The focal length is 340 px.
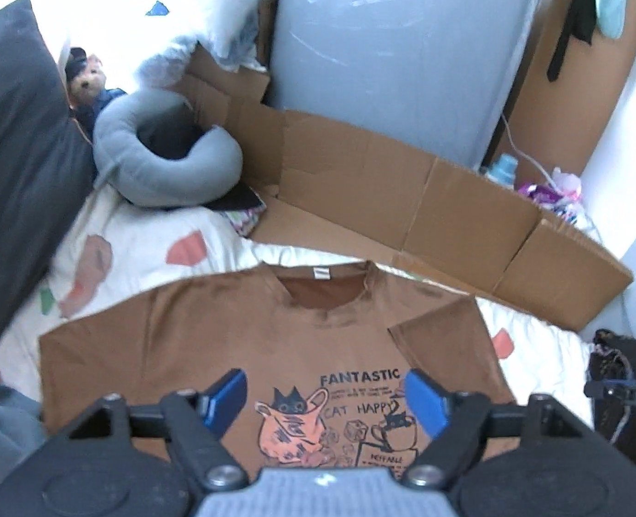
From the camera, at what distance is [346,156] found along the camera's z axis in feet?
2.049

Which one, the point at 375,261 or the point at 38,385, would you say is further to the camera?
the point at 375,261

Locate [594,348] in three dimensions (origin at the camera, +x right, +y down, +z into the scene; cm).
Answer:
(56.7, 16.6, 50.8)

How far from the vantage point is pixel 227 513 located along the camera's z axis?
42mm

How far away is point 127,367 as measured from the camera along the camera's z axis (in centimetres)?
38.3

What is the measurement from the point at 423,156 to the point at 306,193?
0.264 meters

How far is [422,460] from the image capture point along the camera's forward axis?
2.23 inches

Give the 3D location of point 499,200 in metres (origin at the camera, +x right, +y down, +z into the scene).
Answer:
(0.312, -0.108, 0.526)

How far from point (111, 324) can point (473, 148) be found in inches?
26.22

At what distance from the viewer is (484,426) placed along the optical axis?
0.242 ft

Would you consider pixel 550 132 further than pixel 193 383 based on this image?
Yes

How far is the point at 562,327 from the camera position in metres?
0.581

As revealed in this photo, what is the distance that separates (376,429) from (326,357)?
12.2cm

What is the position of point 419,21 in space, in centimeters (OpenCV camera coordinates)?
(16.3, -39.9, 44.6)

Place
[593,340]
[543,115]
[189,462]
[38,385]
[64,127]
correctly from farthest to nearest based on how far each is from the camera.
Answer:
[543,115] → [593,340] → [64,127] → [38,385] → [189,462]

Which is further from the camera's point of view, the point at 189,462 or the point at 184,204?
the point at 184,204

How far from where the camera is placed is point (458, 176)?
21.39 inches

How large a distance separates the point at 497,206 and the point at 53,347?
746mm

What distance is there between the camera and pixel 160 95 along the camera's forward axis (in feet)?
1.861

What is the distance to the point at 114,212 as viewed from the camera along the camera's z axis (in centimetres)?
51.3

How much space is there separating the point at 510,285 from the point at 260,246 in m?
0.486

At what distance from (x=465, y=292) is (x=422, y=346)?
0.584 feet

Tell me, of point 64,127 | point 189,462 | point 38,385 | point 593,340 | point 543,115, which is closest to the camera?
point 189,462
